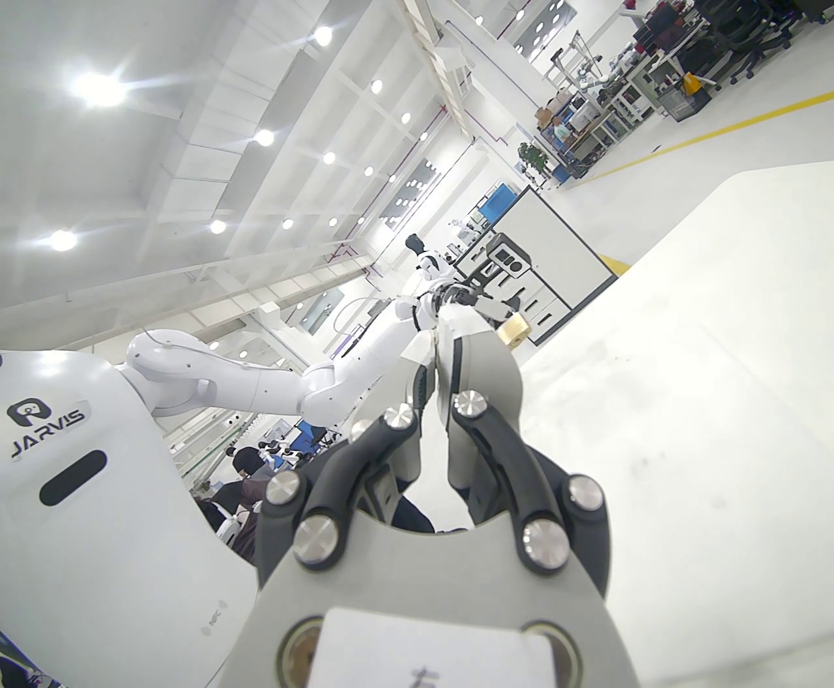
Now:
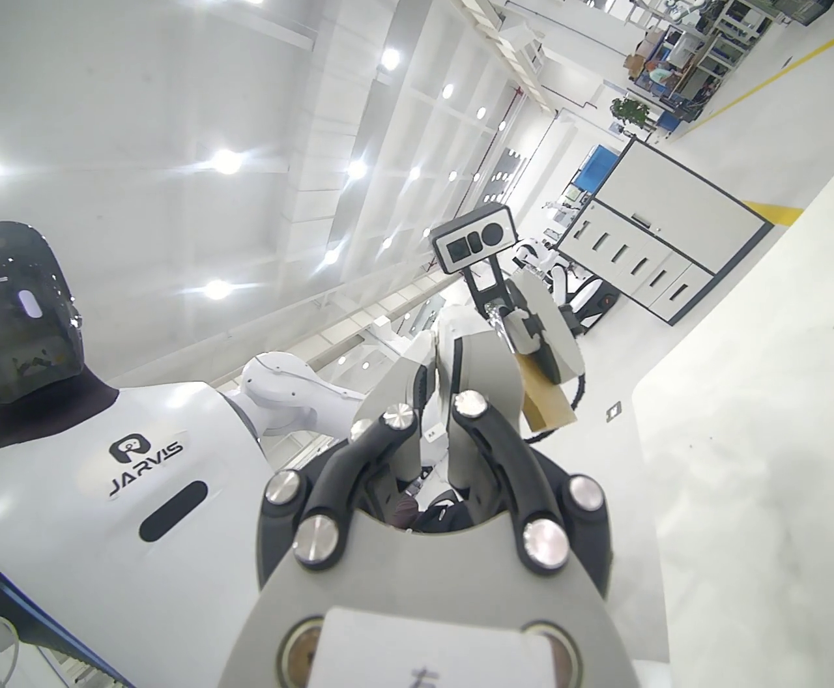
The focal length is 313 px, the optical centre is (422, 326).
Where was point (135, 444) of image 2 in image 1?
[35, 409]
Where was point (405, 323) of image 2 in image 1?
[296, 313]
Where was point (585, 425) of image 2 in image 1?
hidden
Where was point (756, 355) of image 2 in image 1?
[569, 373]
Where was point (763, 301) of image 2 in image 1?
[580, 337]
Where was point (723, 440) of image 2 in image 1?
[541, 427]
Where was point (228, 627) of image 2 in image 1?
[126, 588]
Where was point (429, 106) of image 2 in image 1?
[355, 95]
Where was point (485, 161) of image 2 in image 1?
[403, 165]
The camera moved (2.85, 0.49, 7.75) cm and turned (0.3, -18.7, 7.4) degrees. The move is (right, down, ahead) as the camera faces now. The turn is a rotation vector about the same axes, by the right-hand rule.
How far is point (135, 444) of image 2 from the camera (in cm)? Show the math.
Same point in image 1: (35, 409)
Lens distortion: too large to triangulate
Estimated depth ≈ 29.9 cm
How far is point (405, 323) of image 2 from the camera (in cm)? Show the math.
Same point in image 1: (296, 313)
Lens distortion: small
Corrected for the turn = (296, 313) rotated by (-0.3, 18.7, -7.4) degrees = (404, 324)
Disparity in x = 404 − 405 = -1 px, too small to triangulate
Estimated depth ≈ 654.5 cm
